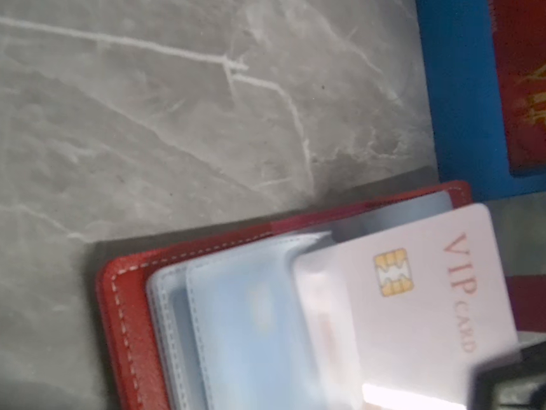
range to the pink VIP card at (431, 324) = 127 millimeters
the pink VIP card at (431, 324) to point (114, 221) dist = 89 millimeters
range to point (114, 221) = 94 millimeters
